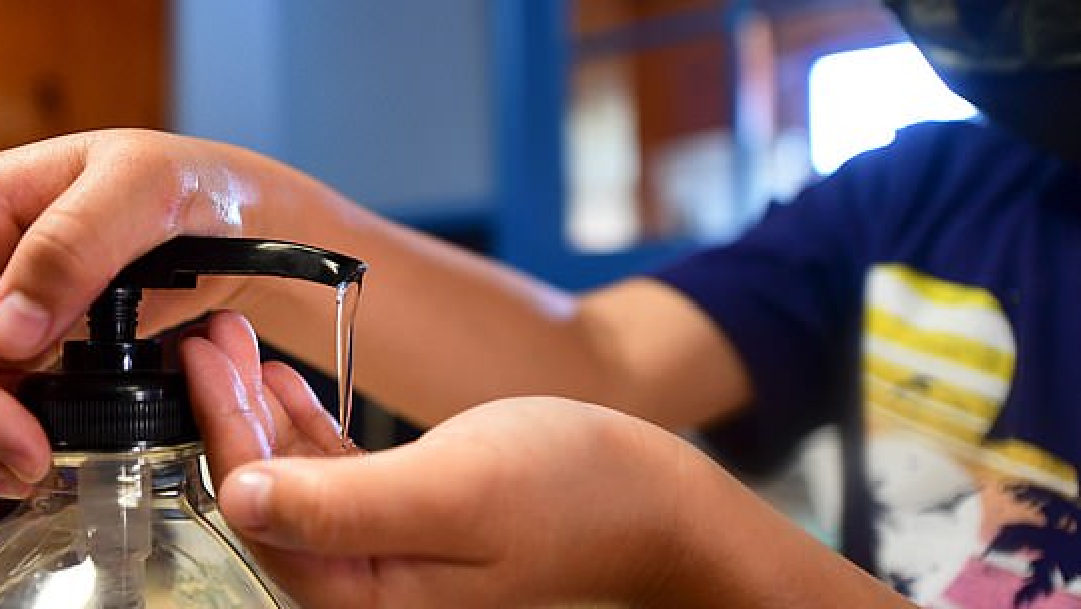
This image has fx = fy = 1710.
Operator: How much does the bottle neck measure along its longest side?
Robot: 1.3 inches
Operator: Camera distance of the black pump nozzle?
Robot: 13.5 inches
Operator: How far does the camera sit from the bottle neck?
Robot: 13.9 inches
